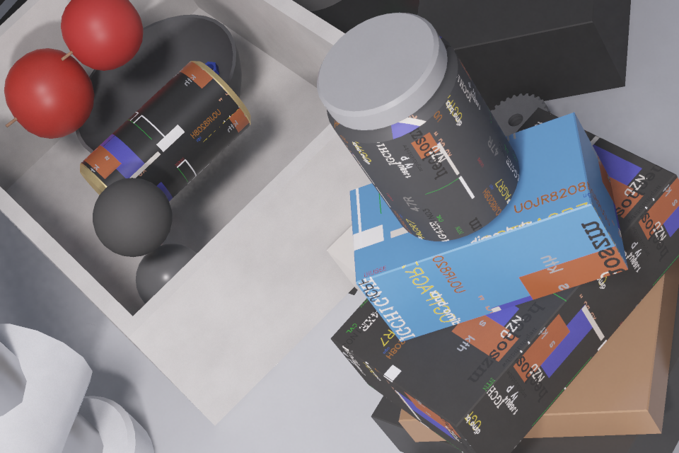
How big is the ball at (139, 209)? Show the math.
Real span ≈ 5.6 cm
Edge pixels: (104, 245), (160, 189)
Apparent span = √((160 − 104)² + (245 − 189)²) = 79 px
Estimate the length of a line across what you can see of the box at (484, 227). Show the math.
Real span ≈ 15.4 cm
Edge pixels: (355, 269), (611, 187)
Apparent span = √((611 − 355)² + (269 − 187)²) = 269 px
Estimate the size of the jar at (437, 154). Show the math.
Real span ≈ 12.8 cm
Edge pixels: (353, 28), (484, 225)
Apparent span = √((484 − 353)² + (225 − 28)²) = 237 px
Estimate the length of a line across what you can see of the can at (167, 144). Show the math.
Real span ≈ 6.4 cm
Edge pixels: (137, 111), (196, 175)
Apparent span = √((196 − 137)² + (175 − 111)²) = 87 px
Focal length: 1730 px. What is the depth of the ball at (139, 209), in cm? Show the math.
Depth = focal length × real span / apparent span = 1730 × 5.6 / 79 = 122.6 cm
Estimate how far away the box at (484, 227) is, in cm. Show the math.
Depth = focal length × real span / apparent span = 1730 × 15.4 / 269 = 99.0 cm
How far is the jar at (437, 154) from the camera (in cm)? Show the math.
Depth = focal length × real span / apparent span = 1730 × 12.8 / 237 = 93.4 cm
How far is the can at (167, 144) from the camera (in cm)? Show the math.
Depth = focal length × real span / apparent span = 1730 × 6.4 / 87 = 127.3 cm
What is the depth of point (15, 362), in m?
1.147
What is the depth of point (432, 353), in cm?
98.9
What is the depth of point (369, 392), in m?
1.188
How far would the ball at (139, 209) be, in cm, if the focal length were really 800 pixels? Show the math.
Depth = focal length × real span / apparent span = 800 × 5.6 / 79 = 56.7 cm
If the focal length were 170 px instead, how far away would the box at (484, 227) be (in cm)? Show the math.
Depth = focal length × real span / apparent span = 170 × 15.4 / 269 = 9.7 cm
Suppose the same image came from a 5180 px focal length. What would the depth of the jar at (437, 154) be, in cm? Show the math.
Depth = focal length × real span / apparent span = 5180 × 12.8 / 237 = 279.8 cm
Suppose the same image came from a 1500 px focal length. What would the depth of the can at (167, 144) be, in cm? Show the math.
Depth = focal length × real span / apparent span = 1500 × 6.4 / 87 = 110.3 cm
